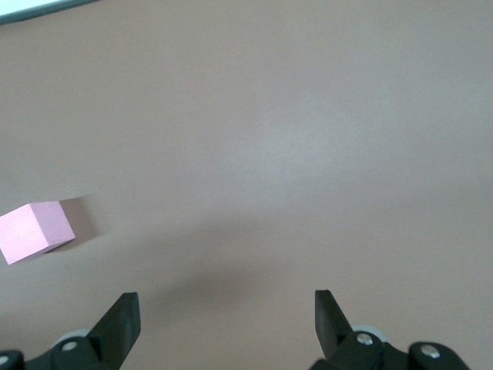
1. is the gripper right of the pink block
Yes
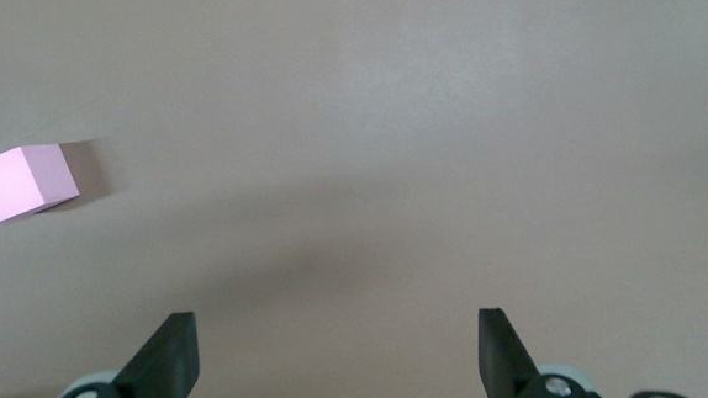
2. is the gripper right of the pink block
Yes
